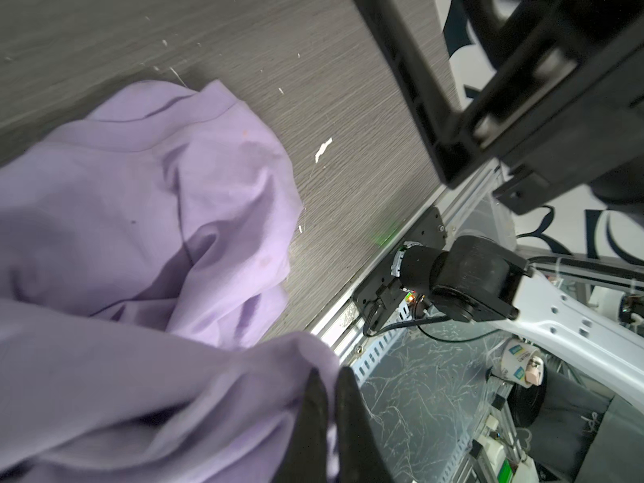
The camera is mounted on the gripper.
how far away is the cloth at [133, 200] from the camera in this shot 19.2 cm
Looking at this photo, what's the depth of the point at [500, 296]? 27.2 cm
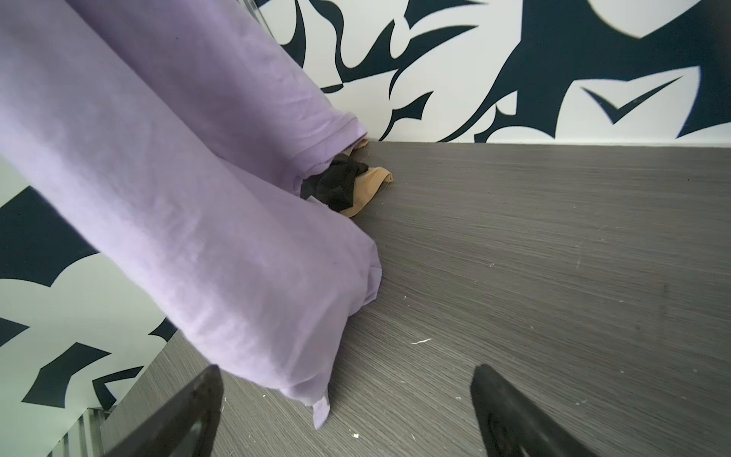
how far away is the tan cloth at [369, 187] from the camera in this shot 45.6 cm
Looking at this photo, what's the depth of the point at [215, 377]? 8.7 cm
